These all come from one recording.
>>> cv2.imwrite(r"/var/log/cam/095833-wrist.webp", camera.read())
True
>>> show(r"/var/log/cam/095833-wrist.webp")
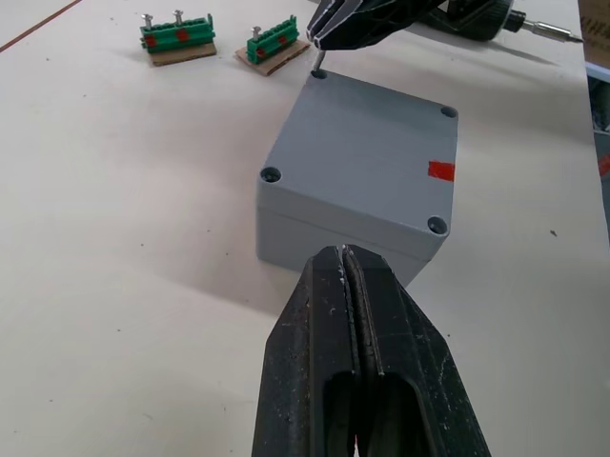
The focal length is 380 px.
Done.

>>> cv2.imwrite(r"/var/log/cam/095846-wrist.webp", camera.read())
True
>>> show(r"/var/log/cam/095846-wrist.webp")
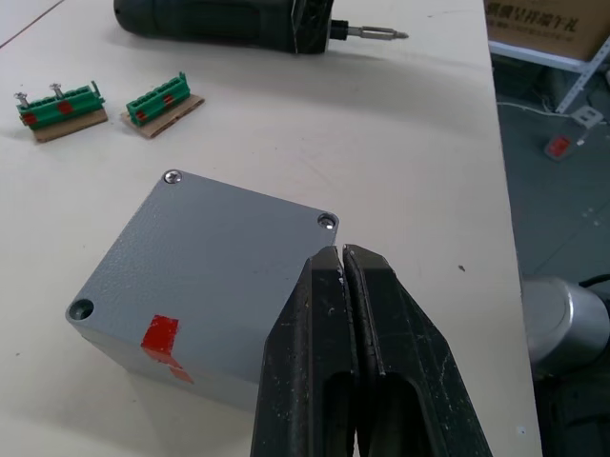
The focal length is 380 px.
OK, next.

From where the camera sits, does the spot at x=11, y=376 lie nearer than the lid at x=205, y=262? No.
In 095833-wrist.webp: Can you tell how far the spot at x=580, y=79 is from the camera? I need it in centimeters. ~32.0cm.
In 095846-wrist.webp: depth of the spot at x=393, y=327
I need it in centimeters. ~6.5cm.
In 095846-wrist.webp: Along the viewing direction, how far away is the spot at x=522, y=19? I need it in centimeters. ~128.2cm.
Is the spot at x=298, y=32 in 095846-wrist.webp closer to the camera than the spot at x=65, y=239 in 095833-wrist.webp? No.
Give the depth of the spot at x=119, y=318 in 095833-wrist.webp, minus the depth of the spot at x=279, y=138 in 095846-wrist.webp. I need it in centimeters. -10.2cm.
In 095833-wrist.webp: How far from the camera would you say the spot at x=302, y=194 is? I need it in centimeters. ~13.5cm.
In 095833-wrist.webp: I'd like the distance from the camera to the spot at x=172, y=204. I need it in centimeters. ~19.3cm.
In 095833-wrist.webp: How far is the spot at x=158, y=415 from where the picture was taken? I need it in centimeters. ~13.9cm.
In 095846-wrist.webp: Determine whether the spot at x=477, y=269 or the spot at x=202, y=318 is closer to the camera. The spot at x=202, y=318.
